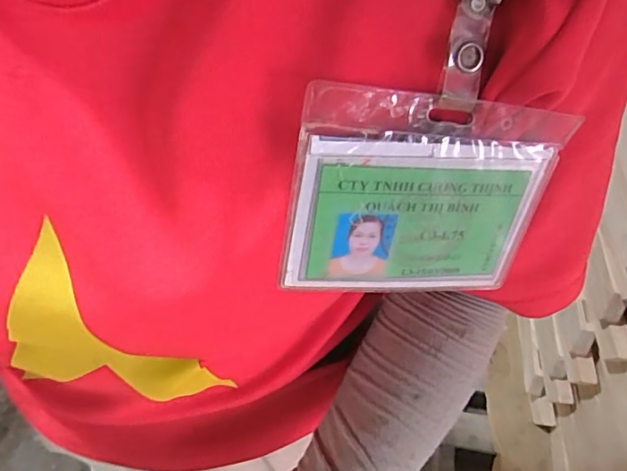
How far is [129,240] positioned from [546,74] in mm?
152

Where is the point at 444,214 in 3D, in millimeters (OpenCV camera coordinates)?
(50, -8, 187)

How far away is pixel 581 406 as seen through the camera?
0.944 metres

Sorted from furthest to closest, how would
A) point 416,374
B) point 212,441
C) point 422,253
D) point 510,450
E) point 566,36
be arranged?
point 510,450 > point 212,441 > point 416,374 > point 422,253 > point 566,36

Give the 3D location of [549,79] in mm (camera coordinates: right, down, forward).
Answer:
(75, -50, 153)

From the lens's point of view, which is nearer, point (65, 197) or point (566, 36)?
point (566, 36)

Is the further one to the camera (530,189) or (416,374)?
(416,374)

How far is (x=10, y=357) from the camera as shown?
282 millimetres

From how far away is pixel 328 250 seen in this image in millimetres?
190

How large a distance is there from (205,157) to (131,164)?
30mm

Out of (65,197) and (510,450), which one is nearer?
(65,197)

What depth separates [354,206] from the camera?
0.586 ft

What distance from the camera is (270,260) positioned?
0.188 metres

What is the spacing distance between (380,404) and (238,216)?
164mm

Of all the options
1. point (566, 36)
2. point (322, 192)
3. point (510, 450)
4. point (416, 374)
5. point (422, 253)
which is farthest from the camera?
point (510, 450)

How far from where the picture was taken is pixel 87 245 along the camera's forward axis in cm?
18.5

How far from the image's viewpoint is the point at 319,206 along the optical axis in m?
0.178

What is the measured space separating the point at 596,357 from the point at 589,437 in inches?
6.01

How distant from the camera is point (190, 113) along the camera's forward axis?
0.163 m

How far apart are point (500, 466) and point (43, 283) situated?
108.6 centimetres

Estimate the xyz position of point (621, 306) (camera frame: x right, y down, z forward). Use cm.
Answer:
(49.9, 11.6, 77.5)

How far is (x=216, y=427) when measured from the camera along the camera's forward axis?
329 millimetres

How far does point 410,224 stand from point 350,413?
0.153 m
